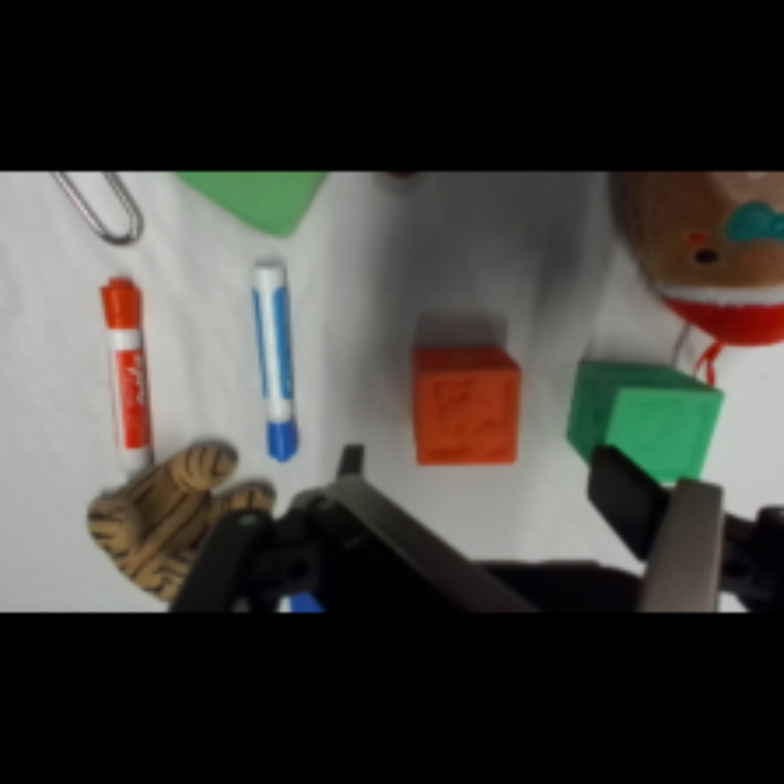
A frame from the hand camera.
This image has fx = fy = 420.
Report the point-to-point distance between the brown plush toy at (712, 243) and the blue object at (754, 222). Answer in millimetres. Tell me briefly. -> approx 15 millimeters
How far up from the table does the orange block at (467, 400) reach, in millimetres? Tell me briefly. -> It's 47 millimeters tall.
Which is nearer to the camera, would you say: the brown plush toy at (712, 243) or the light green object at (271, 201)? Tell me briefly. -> The brown plush toy, I think.
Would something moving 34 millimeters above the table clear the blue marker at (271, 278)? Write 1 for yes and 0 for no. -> 1
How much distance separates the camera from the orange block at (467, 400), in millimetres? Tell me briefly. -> 231 millimeters from the camera.
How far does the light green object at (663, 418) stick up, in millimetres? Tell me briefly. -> It stands 51 millimeters high.
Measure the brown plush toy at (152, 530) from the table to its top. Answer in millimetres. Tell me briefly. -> I'd say 76 millimeters.
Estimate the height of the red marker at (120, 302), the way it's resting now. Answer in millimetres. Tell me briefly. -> It stands 15 millimeters high.
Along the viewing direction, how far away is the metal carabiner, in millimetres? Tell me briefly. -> That's 241 millimeters.
